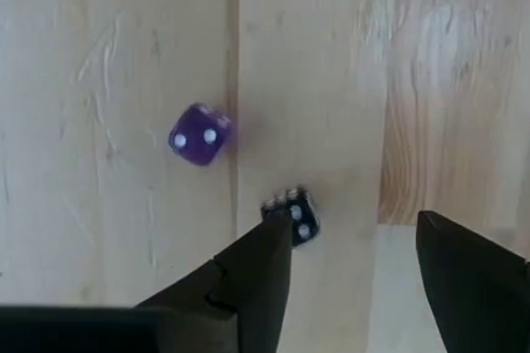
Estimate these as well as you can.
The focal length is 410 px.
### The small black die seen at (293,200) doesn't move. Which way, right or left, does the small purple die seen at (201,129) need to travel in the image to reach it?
Right

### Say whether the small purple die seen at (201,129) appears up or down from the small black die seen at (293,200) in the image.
Up

